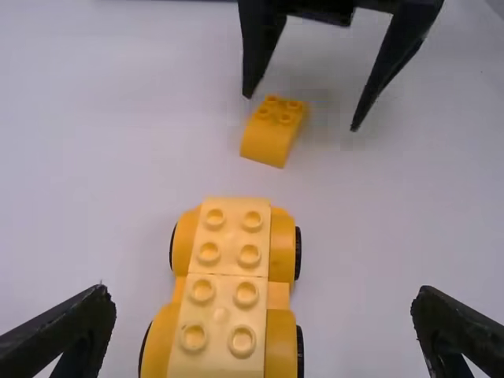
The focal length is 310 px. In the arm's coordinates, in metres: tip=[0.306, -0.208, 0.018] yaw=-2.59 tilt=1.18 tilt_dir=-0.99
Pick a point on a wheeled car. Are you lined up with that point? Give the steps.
Wheeled car: pixel (227, 306)
Going straight down, the gripper lands at: (263, 322)
Error right in the image: about -0.013 m
Error up in the image: about 0.006 m
Image right, in the arm's axes = (cos(yaw), sin(yaw)) = (cos(-2.59), sin(-2.59)) = (-0.852, -0.524)
Image up, in the arm's axes = (-sin(yaw), cos(yaw)) = (0.524, -0.852)
Move = error right * image right + error up * image up = -0.013 * (-0.852, -0.524) + 0.006 * (0.524, -0.852) = (0.014, 0.002) m
Goal = tip + move = (0.306, -0.208) + (0.014, 0.002) = (0.320, -0.206) m
Length of the move = sqrt(0.014^2 + 0.002^2) = 0.014 m
Lined up (within 0.02 m)? 0.014 < 0.02, so yes
